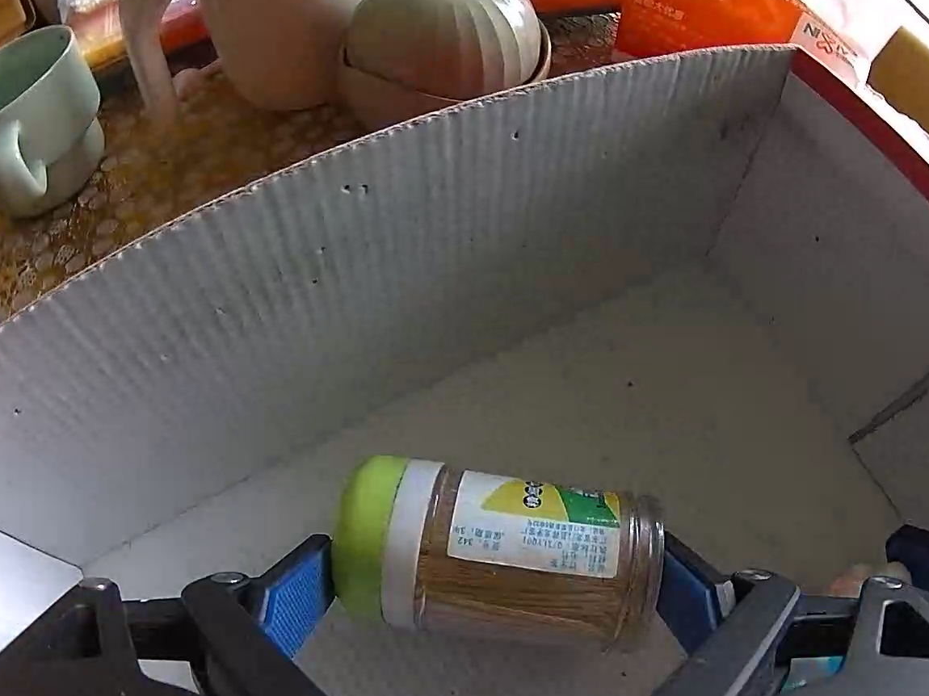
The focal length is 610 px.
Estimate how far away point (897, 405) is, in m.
0.174
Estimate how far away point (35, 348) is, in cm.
9.6
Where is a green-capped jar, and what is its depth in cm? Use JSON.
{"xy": [505, 555], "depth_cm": 13.0}
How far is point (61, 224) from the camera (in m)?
0.238
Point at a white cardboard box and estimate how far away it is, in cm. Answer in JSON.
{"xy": [334, 282], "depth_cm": 13.7}
